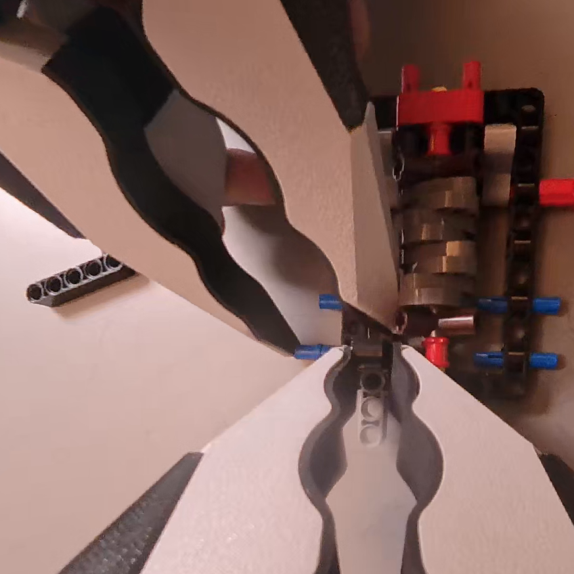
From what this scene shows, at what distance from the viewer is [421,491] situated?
0.313 feet

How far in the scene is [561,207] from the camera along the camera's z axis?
0.156m

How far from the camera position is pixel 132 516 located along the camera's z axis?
81 mm

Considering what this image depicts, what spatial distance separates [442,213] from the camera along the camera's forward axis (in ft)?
0.457

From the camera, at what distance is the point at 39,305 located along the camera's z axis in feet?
0.697

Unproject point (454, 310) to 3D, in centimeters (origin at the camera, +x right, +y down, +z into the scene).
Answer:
(4.5, 0.7, 13.7)

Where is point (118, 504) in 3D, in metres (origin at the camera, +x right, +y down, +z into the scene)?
(-0.059, 0.078, 0.187)

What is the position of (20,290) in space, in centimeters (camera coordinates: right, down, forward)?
(-9.5, 0.5, 21.6)

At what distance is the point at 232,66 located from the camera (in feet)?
0.354

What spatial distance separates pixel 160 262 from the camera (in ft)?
0.468

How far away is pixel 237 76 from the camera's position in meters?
0.109

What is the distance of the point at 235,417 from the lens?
17.8cm
